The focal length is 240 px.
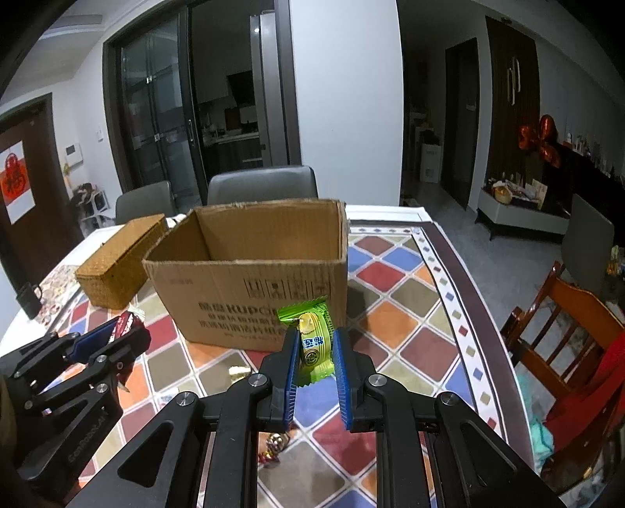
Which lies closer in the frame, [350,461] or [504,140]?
[350,461]

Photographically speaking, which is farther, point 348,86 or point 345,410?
point 348,86

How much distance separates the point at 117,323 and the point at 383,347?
29.7 centimetres

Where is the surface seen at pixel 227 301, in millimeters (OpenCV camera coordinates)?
(-95, 34, 243)

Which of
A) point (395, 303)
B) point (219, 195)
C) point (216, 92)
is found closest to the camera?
point (395, 303)

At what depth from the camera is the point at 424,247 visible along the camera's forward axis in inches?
19.31

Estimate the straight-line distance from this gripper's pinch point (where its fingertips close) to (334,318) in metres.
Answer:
0.12

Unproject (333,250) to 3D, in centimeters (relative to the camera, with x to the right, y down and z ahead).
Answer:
(2.5, -2.8, 36.4)

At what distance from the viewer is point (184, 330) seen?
0.971 feet

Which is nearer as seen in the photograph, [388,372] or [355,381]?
[355,381]

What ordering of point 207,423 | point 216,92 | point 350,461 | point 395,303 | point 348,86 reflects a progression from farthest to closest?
point 216,92 → point 348,86 → point 395,303 → point 350,461 → point 207,423

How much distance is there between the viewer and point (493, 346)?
0.27 metres

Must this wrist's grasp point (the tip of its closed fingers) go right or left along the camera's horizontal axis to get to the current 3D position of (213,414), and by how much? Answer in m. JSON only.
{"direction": "left", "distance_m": 0.032}

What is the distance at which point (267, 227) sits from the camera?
34.9 centimetres

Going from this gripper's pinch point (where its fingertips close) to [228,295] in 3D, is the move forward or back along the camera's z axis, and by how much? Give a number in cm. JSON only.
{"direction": "forward", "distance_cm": 10.9}

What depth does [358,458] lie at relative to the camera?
7.41 inches

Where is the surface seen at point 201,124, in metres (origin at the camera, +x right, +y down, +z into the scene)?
(-1.813, -2.281, 3.001)

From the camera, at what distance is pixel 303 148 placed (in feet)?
4.16

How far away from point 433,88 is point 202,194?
3.41 m

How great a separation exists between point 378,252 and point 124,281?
21.06 inches

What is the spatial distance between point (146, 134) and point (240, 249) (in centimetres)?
182.5

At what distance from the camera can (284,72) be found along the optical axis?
3.245 feet

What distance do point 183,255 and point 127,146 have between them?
199.0cm

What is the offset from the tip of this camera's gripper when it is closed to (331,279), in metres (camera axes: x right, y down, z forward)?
(0.012, -0.028, 0.082)

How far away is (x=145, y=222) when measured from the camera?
0.49 meters

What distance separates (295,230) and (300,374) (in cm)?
26.3

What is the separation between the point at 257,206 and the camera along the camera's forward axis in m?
0.33
